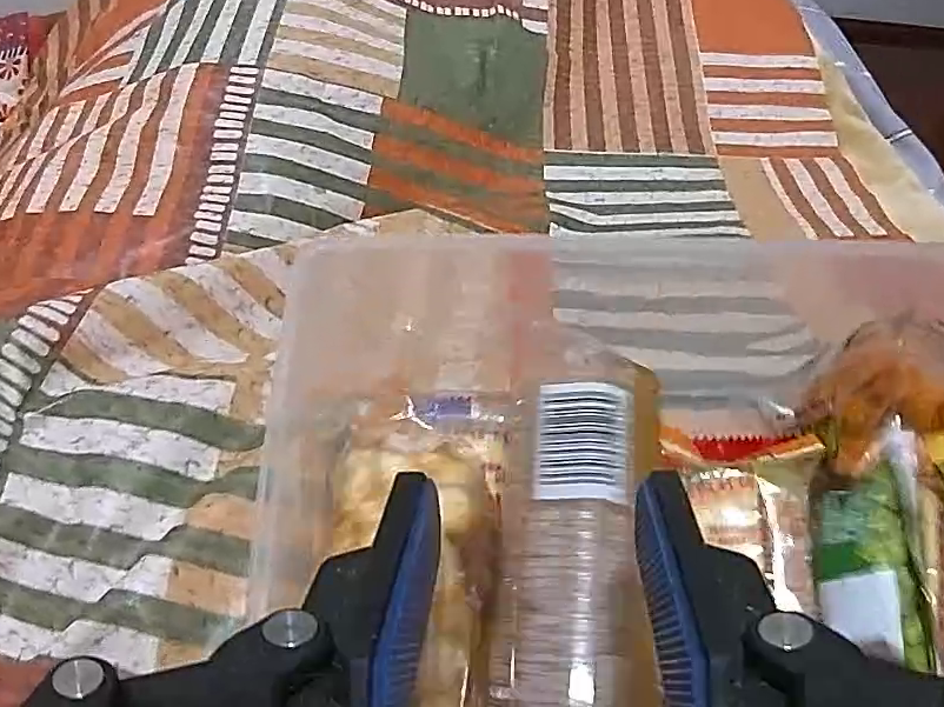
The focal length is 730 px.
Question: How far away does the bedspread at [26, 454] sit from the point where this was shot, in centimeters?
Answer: Somewhere near 20 centimeters.

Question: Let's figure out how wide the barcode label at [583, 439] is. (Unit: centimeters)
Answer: About 2 centimeters, judging by the image.

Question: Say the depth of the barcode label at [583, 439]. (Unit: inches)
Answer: The depth is 7 inches.

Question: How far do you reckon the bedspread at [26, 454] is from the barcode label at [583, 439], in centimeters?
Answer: My estimate is 19 centimeters.

